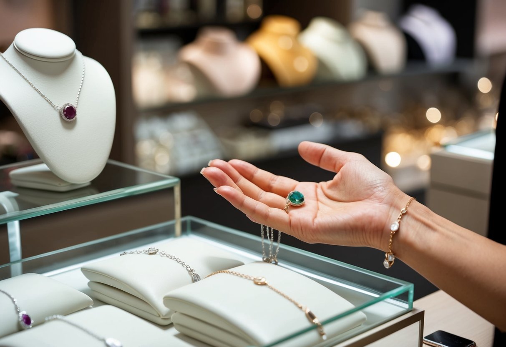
depth of the silver bracelet at 165,254	0.885 m
depth of the white jewelry pillow at 154,276	0.838 m
depth of the gold chain bracelet at 266,283	0.790 m
max dimension of the white jewelry pillow at 154,276	0.138 m
spatial distance the silver bracelet at 165,254 to the gold chain bracelet at 266,283	0.135 m
